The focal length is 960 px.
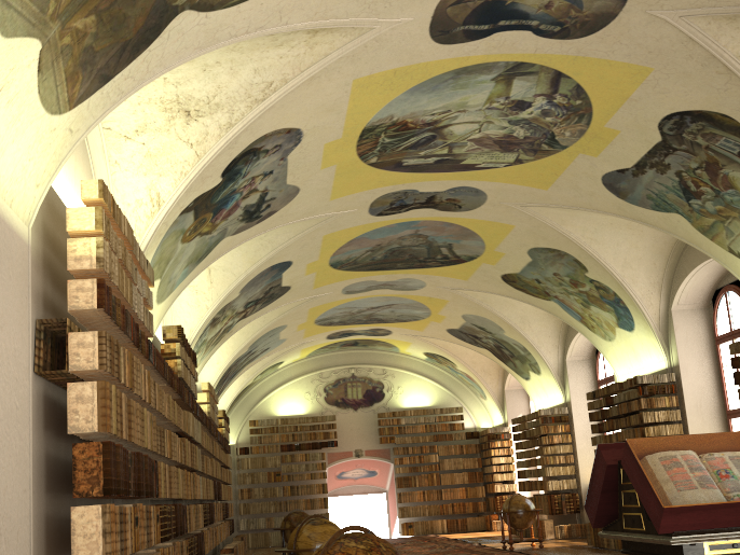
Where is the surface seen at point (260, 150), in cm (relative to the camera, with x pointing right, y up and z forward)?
(-158, 184, 1380)

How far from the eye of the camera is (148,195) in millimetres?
12768

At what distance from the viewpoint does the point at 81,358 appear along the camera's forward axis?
28.2 feet

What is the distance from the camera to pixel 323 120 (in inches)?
551

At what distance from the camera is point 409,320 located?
32.5 meters

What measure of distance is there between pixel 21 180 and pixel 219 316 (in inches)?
543

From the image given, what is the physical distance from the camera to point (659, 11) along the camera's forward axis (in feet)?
39.8

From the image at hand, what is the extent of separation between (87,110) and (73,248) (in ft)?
4.18

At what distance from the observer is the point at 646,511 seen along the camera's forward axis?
7.50 m

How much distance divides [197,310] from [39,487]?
11981 millimetres

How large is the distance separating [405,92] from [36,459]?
791 cm

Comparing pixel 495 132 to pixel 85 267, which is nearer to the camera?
pixel 85 267

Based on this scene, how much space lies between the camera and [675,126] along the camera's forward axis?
1492cm

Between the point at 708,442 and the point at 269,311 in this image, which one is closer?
the point at 708,442

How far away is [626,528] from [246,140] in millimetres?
7417

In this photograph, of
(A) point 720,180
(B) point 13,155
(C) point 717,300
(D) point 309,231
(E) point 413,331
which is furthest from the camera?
(E) point 413,331

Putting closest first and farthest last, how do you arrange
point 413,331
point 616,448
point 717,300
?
1. point 616,448
2. point 717,300
3. point 413,331

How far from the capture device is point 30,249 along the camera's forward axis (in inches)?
326

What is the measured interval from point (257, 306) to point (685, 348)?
403 inches

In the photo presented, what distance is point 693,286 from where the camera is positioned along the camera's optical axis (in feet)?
69.6

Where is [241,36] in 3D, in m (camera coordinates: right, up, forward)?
(-1.38, 2.57, 10.21)

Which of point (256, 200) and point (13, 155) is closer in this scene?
point (13, 155)

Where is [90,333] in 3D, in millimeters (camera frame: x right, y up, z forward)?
(-2559, -513, 8654)
